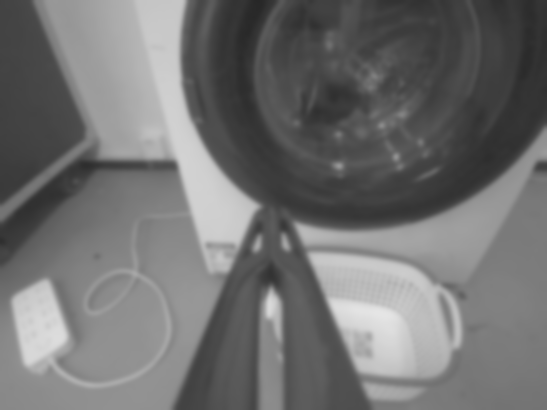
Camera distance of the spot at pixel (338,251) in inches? About 23.0 in.
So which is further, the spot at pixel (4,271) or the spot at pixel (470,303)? The spot at pixel (4,271).
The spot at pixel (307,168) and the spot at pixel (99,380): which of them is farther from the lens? The spot at pixel (99,380).
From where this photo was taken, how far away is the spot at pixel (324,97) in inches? About 17.7 in.
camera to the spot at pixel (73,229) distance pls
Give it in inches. About 37.0 in.
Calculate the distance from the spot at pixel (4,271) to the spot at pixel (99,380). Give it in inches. About 21.2 in.
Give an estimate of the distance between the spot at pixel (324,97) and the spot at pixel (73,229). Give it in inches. About 37.1 in.
